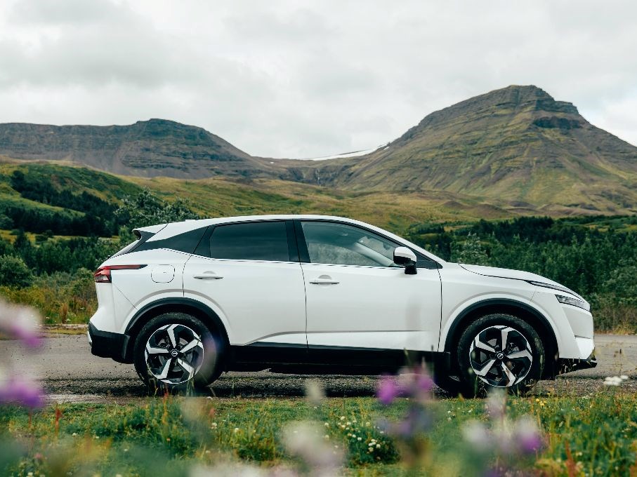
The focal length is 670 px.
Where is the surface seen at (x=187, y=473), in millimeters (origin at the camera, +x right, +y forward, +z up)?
(-587, 3001, -1050)

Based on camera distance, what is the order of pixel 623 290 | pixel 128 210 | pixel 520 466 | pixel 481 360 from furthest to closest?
pixel 623 290 > pixel 128 210 > pixel 481 360 > pixel 520 466

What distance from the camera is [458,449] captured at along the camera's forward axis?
3.43 metres

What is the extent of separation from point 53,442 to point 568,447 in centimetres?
296

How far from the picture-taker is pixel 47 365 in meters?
8.63

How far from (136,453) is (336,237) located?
3.31 metres

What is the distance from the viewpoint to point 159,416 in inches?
188

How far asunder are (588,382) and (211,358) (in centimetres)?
419

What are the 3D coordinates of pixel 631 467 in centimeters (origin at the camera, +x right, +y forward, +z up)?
(143, 304, -105)

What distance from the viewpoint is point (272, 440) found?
4.20 metres

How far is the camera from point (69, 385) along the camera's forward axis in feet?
23.5

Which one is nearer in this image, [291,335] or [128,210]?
[291,335]

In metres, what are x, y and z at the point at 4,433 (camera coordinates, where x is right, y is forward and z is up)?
(-1.93, 4.14, -1.20)

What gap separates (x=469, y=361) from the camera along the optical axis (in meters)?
6.14

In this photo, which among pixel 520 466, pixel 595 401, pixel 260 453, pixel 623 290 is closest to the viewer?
pixel 520 466

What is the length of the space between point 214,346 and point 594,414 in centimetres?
334

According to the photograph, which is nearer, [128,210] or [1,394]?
[1,394]

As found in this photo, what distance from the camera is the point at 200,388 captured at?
21.3 feet

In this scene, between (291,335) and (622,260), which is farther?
(622,260)

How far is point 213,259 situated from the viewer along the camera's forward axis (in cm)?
653

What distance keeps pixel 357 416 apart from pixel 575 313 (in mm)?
2628

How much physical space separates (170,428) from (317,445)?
5.04 feet

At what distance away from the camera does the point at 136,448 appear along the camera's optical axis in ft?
12.8
